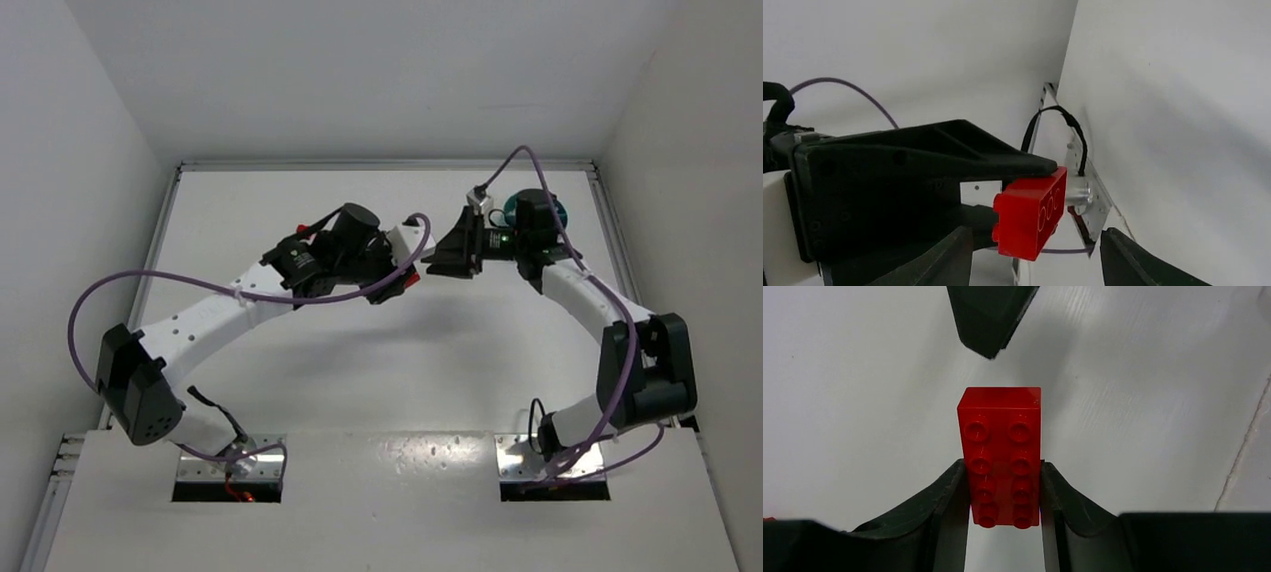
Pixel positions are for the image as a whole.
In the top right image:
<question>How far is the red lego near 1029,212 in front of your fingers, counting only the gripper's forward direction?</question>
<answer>0.7 in.</answer>
